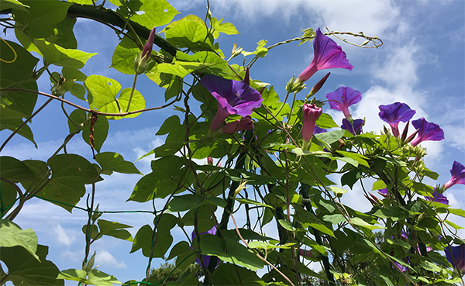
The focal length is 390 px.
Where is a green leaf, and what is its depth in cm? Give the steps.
Position in the image: (229, 251)
Endpoints: (200, 239), (263, 265)
Apparent size = sqrt((263 - 200)^2 + (265 - 239)^2) = 68 px
True size ≈ 7.5 cm
Depth = focal length * true size / apparent size = 390 * 7.5 / 68 = 43.0 cm
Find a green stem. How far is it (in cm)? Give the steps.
Position in the image: (132, 91)
Endpoints: (126, 112), (136, 74)
Apparent size = sqrt((136 - 126)^2 + (112 - 74)^2) = 39 px
True size ≈ 4.2 cm
Depth = focal length * true size / apparent size = 390 * 4.2 / 39 = 42.0 cm
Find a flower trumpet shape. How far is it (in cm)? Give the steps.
Position in the image: (230, 98)
Endpoints: (200, 83), (258, 107)
Apparent size = sqrt((258 - 200)^2 + (107 - 83)^2) = 63 px
True size ≈ 8.0 cm
Depth = focal length * true size / apparent size = 390 * 8.0 / 63 = 49.5 cm
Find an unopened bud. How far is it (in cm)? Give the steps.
Position in the image: (318, 86)
Endpoints: (305, 99), (330, 73)
Apparent size = sqrt((330 - 305)^2 + (99 - 73)^2) = 36 px
True size ≈ 4.9 cm
Depth = focal length * true size / apparent size = 390 * 4.9 / 36 = 53.1 cm
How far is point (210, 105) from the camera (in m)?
0.537
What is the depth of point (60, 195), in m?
0.519
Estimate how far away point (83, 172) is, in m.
0.502
